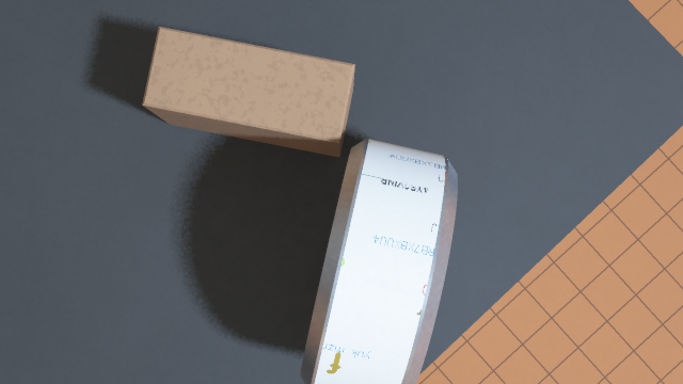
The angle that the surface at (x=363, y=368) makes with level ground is 42°.
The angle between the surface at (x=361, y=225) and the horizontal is 17°.
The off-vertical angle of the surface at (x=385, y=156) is 31°.
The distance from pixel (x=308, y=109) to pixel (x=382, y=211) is 2 inches.
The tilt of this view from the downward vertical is 3°.
